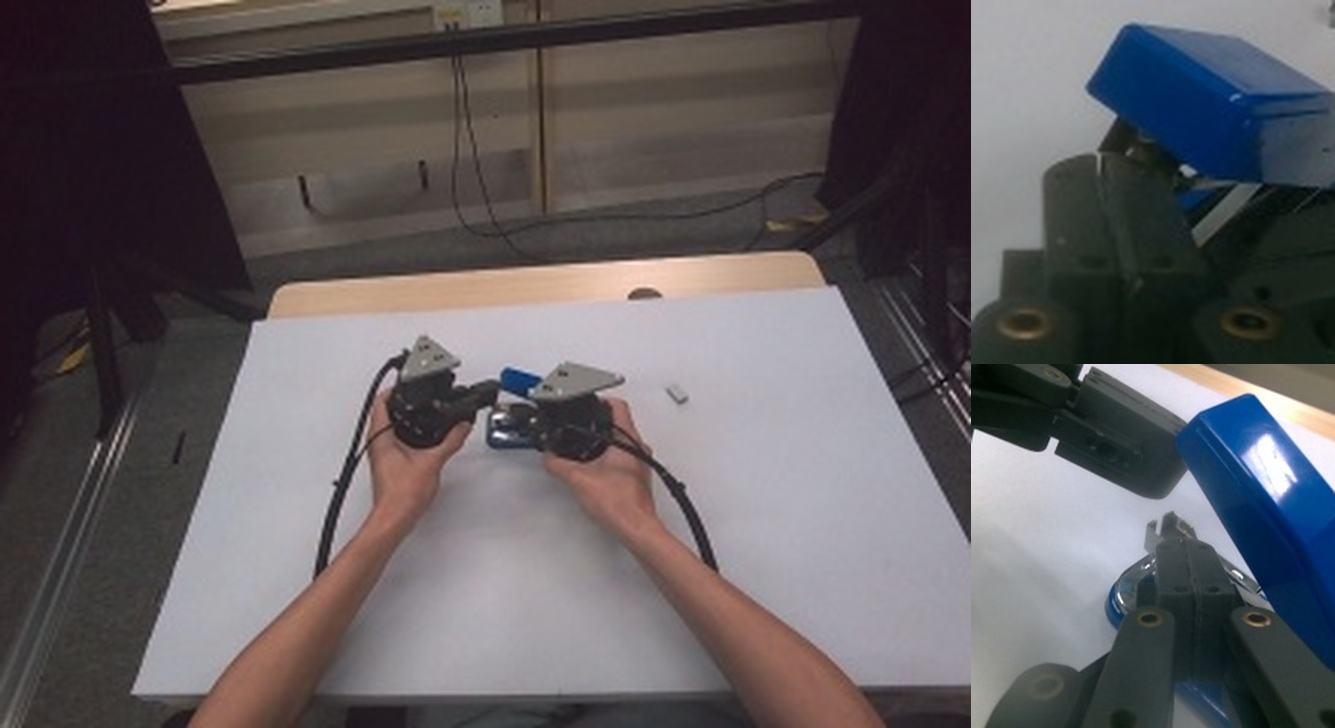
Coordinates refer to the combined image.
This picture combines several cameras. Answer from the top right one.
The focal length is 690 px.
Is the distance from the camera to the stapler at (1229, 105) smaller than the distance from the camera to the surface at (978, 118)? yes
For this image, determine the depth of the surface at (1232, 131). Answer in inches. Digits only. 4.0
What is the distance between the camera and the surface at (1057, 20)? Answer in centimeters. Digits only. 26.2
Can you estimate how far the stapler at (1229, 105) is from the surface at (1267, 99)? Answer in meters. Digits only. 0.007
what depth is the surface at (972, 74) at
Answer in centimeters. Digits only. 23.2
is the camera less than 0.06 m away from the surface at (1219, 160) no
